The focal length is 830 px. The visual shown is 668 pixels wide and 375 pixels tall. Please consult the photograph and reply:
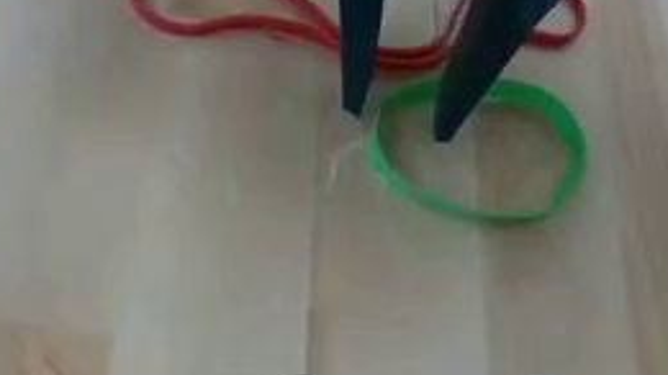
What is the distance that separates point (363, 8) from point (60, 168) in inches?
3.31

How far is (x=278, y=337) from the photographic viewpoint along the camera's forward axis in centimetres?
19.2

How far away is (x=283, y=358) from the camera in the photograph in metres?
0.19

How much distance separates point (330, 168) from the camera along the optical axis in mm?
219

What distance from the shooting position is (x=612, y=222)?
23.8 cm

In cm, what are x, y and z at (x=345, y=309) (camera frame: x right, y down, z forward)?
(0.3, 3.0, 20.0)

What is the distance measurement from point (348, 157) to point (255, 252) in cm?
3.9

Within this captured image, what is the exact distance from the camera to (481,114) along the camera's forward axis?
244 mm

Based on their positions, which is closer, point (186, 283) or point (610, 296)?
point (186, 283)

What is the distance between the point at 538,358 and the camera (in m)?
0.21

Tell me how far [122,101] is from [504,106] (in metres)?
0.11

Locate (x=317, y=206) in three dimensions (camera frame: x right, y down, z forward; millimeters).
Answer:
(-4, 5, 213)

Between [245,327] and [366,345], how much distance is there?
0.03 metres

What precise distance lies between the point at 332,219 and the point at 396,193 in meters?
0.02

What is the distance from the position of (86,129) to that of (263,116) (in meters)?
0.04

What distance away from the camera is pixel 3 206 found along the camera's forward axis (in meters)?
0.19

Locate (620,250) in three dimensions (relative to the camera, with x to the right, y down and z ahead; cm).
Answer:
(8.1, 1.8, 23.3)

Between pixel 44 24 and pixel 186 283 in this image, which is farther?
pixel 44 24

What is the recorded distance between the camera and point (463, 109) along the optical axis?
22.6 centimetres

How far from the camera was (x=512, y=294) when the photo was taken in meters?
0.22

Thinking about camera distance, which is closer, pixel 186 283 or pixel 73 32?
pixel 186 283
